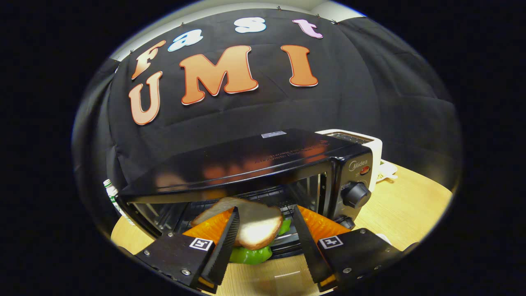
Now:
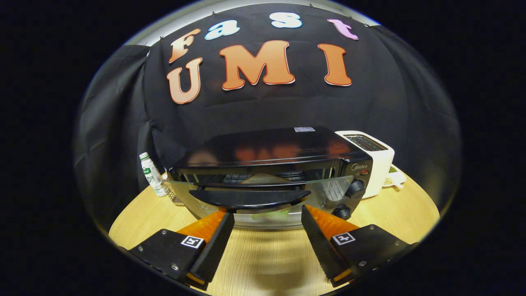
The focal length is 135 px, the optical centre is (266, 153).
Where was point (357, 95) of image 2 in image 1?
[325, 94]
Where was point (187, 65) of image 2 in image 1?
[147, 81]
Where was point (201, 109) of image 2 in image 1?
[163, 128]
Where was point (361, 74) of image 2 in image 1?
[326, 72]
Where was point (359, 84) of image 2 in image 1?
[325, 82]
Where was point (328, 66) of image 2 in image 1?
[293, 67]
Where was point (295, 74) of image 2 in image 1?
[258, 79]
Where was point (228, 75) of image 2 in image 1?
[187, 88]
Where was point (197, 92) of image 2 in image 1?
[157, 110]
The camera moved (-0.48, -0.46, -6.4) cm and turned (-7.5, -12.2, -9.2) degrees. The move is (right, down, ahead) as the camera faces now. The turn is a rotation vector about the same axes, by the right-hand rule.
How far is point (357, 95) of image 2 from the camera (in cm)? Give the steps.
In image 1: (325, 94)
Lens distortion: too large to triangulate
Estimated depth ~ 48.8 cm
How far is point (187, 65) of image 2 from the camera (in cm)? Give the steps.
In image 1: (147, 81)
Lens distortion: too large to triangulate
Estimated depth ~ 48.4 cm
